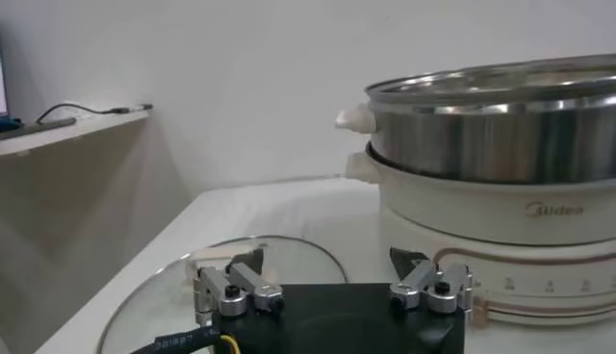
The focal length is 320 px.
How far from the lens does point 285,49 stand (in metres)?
0.675

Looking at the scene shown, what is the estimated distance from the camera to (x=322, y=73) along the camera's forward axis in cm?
68.6

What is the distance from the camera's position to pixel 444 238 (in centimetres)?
29.7

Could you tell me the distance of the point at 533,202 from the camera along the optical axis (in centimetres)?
24.6

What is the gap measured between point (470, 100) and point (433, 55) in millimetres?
473

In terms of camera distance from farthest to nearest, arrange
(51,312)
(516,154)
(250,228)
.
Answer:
(51,312) → (250,228) → (516,154)

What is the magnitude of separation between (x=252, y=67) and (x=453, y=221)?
56.1 cm

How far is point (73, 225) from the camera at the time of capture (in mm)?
885

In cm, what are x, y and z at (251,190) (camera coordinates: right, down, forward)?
(-13.5, 2.1, 76.1)

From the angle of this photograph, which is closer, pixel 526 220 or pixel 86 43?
pixel 526 220

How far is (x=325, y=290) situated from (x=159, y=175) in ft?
2.460

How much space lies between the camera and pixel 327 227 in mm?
536

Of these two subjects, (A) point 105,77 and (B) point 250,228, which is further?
(A) point 105,77

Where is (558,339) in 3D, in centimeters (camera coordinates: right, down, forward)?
(22.4, 14.0, 28.1)

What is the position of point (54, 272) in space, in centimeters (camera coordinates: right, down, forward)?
(-77.0, 27.4, 95.4)

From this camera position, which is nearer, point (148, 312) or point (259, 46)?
point (148, 312)

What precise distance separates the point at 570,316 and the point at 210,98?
0.711 m

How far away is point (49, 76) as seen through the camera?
2.431 feet

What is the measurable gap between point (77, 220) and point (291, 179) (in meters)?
0.621

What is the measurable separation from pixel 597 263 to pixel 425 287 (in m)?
0.194

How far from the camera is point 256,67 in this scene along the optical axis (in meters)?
0.694

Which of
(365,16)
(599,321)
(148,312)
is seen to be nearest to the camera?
(599,321)

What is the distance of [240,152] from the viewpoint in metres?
0.769
